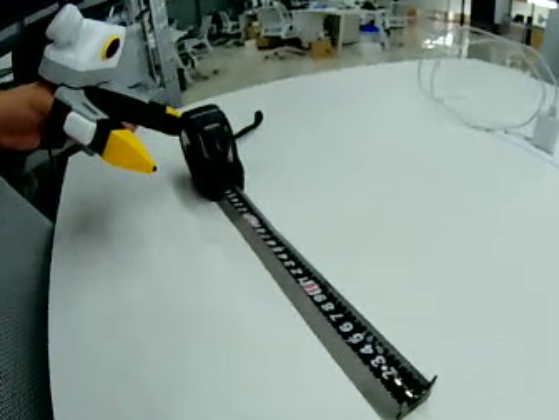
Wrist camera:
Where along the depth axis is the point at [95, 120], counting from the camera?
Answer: Maybe 25.9 cm.
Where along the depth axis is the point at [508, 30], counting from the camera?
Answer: Maybe 431.8 cm.
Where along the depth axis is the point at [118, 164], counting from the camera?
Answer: Maybe 26.2 cm.
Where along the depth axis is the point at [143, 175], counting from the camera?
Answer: Maybe 43.1 cm.
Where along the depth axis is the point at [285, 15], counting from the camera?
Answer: Maybe 453.2 cm.
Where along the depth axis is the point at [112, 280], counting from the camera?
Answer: Maybe 27.6 cm.
